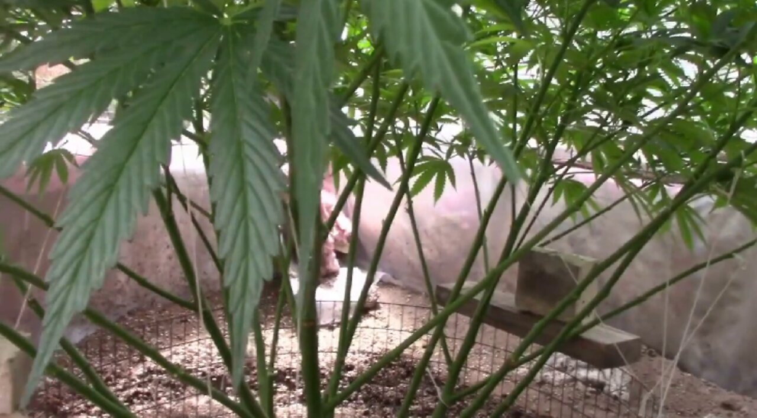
- Which would the camera see as farther away: the green stem @ column 521, row 250 or the wooden plank @ column 577, row 347?
(A) the wooden plank (B) the green stem
- (A)
- Need depth of pixel column 82, row 212 from the camera.
(A) 110 centimetres (B) 65 centimetres (C) 186 centimetres
- (B)
- Out of pixel column 741, row 292 and pixel column 284, row 67, which is closer in?
(A) pixel column 284, row 67 (B) pixel column 741, row 292
- (A)
